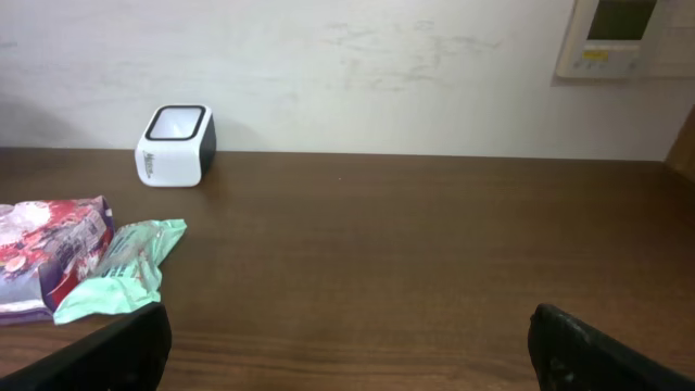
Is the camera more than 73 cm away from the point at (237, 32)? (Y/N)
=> N
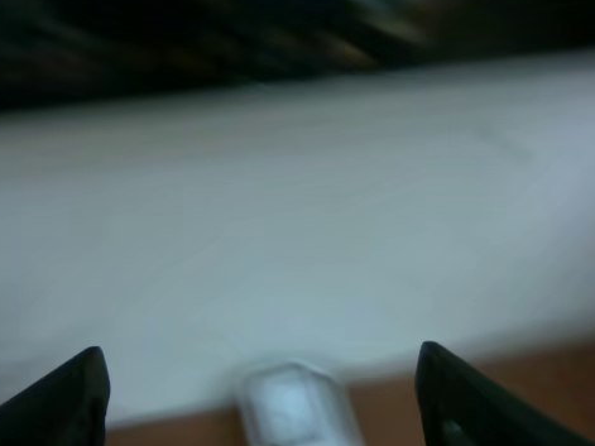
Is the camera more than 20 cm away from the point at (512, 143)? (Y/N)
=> Y
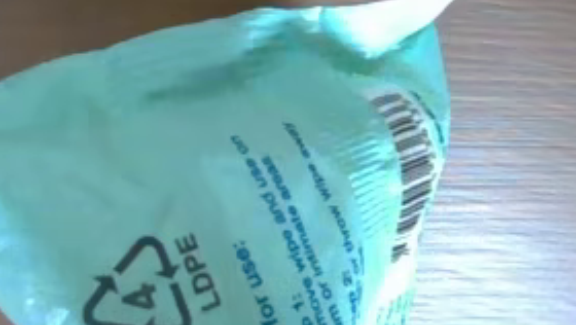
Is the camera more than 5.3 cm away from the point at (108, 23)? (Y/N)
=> Y
